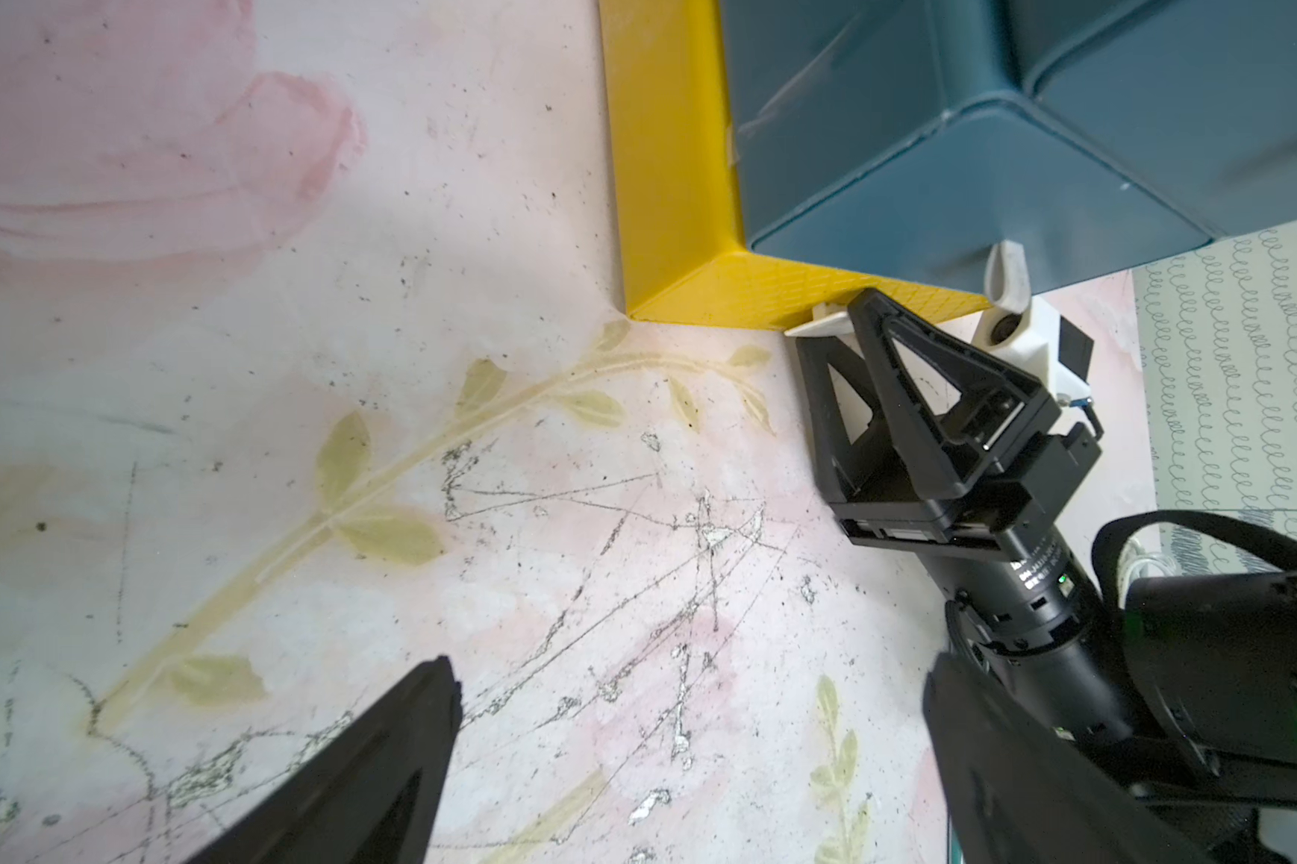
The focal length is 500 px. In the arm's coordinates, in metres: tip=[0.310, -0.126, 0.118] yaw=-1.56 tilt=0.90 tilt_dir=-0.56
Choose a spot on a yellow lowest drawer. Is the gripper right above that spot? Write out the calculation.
Yellow lowest drawer: at (695, 277)
Where the gripper would land: (530, 622)
Gap right in the image ≈ 0.030 m
Gap up in the image ≈ 0.108 m
Image right, in the arm's axes = (cos(yaw), sin(yaw)) = (cos(-1.56), sin(-1.56)) = (0.011, -1.000)
Image up, in the arm's axes = (-sin(yaw), cos(yaw)) = (1.000, 0.011)
Move = gap right × image right + gap up × image up = 0.030 × (0.011, -1.000) + 0.108 × (1.000, 0.011) = (0.108, -0.029) m
Target = tip + move = (0.310, -0.126) + (0.108, -0.029) = (0.418, -0.155) m
Length of the move = √(0.108² + (-0.029)²) = 0.112 m
Lined up (within 0.02 m)? 0.112 ≥ 0.02, so no
